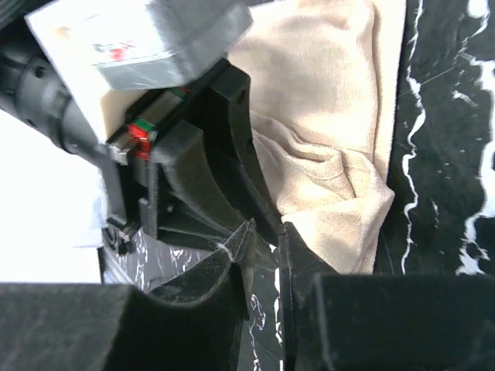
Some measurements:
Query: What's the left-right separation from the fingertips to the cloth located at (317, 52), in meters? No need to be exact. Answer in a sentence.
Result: The lateral shift required before the jaws line up with the cloth located at (317, 52) is 0.03 meters right.
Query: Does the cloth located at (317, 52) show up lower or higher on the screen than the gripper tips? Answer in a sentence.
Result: The cloth located at (317, 52) is higher in the shot.
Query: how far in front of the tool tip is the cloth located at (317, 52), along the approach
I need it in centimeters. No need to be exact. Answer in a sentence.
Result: Moving straight along its axis, the tool tip reaches the level of the cloth located at (317, 52) after 9 centimeters.
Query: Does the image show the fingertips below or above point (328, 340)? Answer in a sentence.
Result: The fingertips appear above point (328, 340) in the image.
